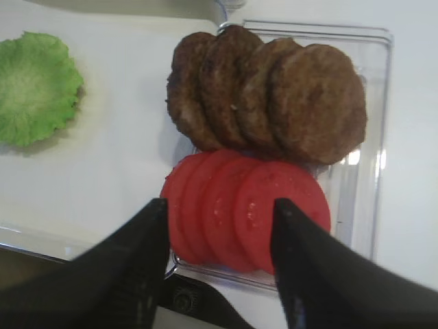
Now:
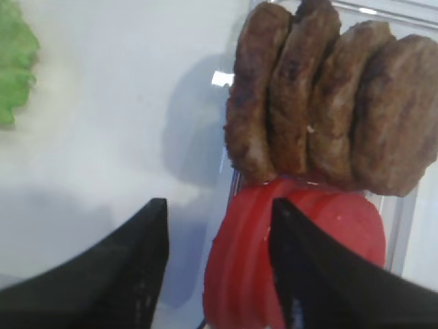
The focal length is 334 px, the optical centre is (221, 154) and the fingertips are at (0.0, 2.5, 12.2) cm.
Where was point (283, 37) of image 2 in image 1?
[205, 48]
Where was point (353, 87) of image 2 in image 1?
[261, 78]
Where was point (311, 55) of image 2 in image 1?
[222, 57]
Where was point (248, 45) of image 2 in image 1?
[178, 52]
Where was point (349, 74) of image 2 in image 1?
[256, 69]
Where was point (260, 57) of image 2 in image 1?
[185, 58]
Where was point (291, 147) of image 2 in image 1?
[217, 117]
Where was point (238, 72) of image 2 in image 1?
[173, 68]
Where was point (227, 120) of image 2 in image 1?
[167, 96]
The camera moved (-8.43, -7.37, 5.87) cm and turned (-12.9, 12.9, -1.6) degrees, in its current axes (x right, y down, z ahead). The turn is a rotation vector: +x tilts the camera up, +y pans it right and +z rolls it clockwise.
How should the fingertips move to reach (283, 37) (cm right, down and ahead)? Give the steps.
Same point in image 1: (205, 48)
Lens distortion: small
With the camera's turn undone = (205, 48) rotated by (12.9, -12.9, 1.6) degrees = (126, -51)
Shift in x = 126 − 283 = -157 px
Pixels from centre = 126 − 221 = -95 px
Depth = (focal length × move right − pixels from centre × move ahead) / shift = (334 × (-8.43) − (-95) × 5.87) / (-157) = (-2815.62 − (-557.65)) / (-157) = -2257.97 / (-157) = 14.4 cm
Right of the camera = (x − centre x) × depth / focal length = (283 − 221) × 14.4 / 334 = 2.7 cm
Down from the camera = (y − centre y) × depth / focal length = (37 − 154) × 14.4 / 334 = -5.0 cm
From the fingertips = (right, down, depth) − fingertips = (2.7, -5.0, 14.4) − (0.0, 2.5, 12.2) = (2.7, -7.5, 2.2) cm
Between the fingers? no
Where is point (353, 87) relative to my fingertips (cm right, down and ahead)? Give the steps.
Same point in image 1: (261, 78)
Lens distortion: small
With the camera's turn undone = (261, 78) rotated by (12.9, -12.9, 1.6) degrees = (189, -7)
Shift in x = 189 − 353 = -164 px
Pixels from centre = 189 − 221 = -32 px
Depth = (focal length × move right − pixels from centre × move ahead) / shift = (334 × (-8.43) − (-32) × 5.87) / (-164) = (-2815.62 − (-187.84)) / (-164) = -2627.78 / (-164) = 16.0 cm
Right of the camera = (x − centre x) × depth / focal length = (353 − 221) × 16.0 / 334 = 6.3 cm
Down from the camera = (y − centre y) × depth / focal length = (87 − 154) × 16.0 / 334 = -3.2 cm
From the fingertips = (right, down, depth) − fingertips = (6.3, -3.2, 16.0) − (0.0, 2.5, 12.2) = (6.3, -5.7, 3.8) cm
Between the fingers? no
